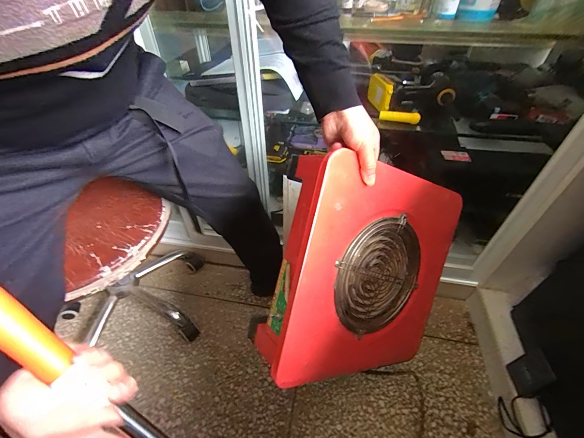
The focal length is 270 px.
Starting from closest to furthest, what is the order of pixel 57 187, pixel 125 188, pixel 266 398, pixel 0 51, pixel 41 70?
1. pixel 0 51
2. pixel 41 70
3. pixel 57 187
4. pixel 125 188
5. pixel 266 398

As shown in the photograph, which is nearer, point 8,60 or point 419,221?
point 8,60

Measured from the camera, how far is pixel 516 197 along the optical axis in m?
0.720

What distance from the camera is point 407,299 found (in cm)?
57.6

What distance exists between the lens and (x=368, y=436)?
68.9 cm

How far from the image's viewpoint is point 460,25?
0.589 m

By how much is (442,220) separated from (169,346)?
0.840m

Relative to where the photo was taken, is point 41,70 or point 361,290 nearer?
point 41,70

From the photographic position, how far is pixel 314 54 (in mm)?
366

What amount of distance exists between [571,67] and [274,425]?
1291mm

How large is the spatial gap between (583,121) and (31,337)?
87.7 cm

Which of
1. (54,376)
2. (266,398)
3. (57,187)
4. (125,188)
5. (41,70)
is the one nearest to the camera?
(41,70)

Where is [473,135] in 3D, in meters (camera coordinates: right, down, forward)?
(0.456, -0.210, 0.691)

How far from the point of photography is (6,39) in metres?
0.179

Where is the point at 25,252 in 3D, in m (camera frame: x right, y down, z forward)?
(-0.403, 0.050, 0.416)

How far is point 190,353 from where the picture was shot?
832mm

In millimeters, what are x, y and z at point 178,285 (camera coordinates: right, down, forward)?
(-413, 243, 1004)

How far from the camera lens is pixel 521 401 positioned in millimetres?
661

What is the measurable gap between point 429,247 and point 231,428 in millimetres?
658

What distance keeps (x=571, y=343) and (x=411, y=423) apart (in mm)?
421

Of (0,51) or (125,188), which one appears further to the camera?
(125,188)

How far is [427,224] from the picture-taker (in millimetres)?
548

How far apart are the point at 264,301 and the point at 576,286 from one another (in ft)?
2.767
